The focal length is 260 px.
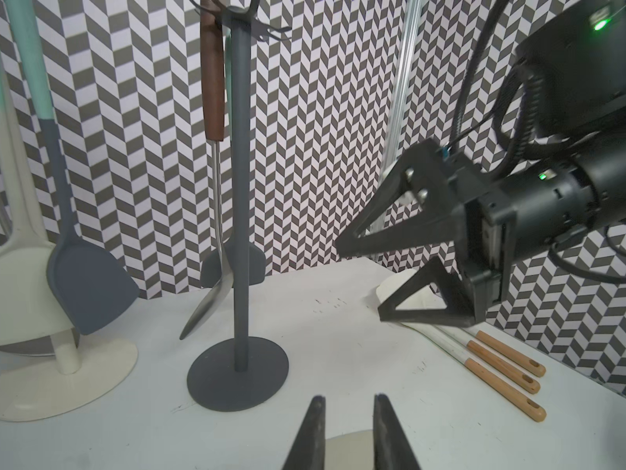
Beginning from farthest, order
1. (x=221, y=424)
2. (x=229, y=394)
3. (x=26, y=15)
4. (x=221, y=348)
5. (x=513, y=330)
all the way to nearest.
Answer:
(x=513, y=330) → (x=221, y=348) → (x=229, y=394) → (x=221, y=424) → (x=26, y=15)

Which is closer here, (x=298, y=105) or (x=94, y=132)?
(x=94, y=132)

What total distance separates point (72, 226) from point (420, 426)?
47.3 cm

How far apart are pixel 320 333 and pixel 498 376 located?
0.310m

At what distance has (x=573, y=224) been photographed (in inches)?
6.05

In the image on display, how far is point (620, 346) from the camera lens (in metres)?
0.433

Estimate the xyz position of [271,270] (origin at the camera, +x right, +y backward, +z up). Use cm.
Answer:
(-10.9, -73.2, -9.6)

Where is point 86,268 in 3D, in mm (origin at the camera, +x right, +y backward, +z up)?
(-259, -324, -37)

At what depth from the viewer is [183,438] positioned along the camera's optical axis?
0.980ft

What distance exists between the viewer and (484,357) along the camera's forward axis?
1.415 ft

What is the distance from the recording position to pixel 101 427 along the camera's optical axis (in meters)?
0.308

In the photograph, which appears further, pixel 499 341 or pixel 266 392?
pixel 499 341

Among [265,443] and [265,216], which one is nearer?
[265,443]

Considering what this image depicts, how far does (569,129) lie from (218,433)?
0.417 metres

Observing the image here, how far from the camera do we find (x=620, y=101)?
13.9 cm

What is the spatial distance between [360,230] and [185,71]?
495 millimetres

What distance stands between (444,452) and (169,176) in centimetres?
61.0

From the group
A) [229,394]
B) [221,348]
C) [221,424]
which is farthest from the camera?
[221,348]

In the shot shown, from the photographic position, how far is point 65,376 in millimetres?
366

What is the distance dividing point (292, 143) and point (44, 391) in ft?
1.893

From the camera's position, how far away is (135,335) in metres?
0.447

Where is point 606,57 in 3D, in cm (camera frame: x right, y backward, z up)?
(16.2, -13.7, 9.3)

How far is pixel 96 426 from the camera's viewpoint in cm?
30.9
